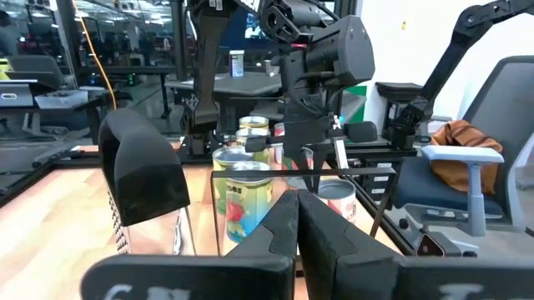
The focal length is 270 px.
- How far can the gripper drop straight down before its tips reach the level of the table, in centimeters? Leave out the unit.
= 24.7
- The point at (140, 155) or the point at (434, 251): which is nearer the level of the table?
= point at (434, 251)
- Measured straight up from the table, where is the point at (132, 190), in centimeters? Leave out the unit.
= 20.1
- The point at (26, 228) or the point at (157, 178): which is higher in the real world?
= point at (157, 178)
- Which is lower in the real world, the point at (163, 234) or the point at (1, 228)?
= point at (1, 228)
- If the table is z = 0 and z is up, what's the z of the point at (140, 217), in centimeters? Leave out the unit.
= 17.7
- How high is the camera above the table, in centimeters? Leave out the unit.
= 30.6
